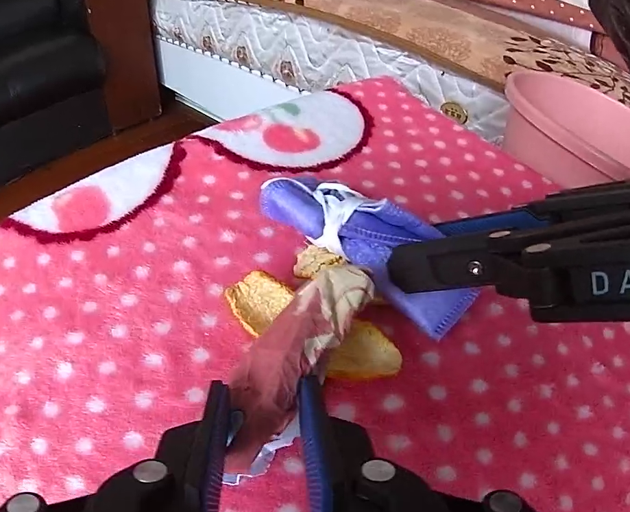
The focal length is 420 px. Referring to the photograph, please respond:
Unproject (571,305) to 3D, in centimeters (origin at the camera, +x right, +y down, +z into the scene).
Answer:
(6.0, 1.0, 8.5)

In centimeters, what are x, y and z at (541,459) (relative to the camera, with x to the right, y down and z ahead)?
(9.0, 7.5, 13.2)

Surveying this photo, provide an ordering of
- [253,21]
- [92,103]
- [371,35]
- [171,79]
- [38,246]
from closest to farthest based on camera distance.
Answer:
[38,246] < [371,35] < [253,21] < [92,103] < [171,79]

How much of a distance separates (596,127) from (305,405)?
465 mm

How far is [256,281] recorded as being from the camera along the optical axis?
0.16m

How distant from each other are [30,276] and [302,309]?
13.2 centimetres

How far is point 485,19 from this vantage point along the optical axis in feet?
1.94

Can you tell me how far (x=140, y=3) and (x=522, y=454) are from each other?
1297 millimetres

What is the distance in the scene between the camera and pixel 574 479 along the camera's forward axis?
125 millimetres

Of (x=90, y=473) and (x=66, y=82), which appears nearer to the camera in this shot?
(x=90, y=473)

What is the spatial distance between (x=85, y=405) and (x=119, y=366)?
21 mm

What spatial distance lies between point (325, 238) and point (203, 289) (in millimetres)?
56

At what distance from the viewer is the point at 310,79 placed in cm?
76.5

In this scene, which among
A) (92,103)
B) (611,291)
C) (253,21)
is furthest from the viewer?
(92,103)

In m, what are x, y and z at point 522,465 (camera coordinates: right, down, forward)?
(0.081, 0.076, 0.131)

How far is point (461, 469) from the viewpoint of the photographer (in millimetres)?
130

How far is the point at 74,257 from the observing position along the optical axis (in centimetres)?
17.7

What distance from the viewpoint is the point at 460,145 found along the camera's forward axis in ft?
0.90

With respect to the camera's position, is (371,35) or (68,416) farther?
(371,35)

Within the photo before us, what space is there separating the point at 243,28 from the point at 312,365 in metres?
0.89

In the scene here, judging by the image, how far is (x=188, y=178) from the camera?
8.73 inches

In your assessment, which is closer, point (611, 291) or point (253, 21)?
point (611, 291)

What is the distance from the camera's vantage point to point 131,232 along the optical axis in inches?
7.60
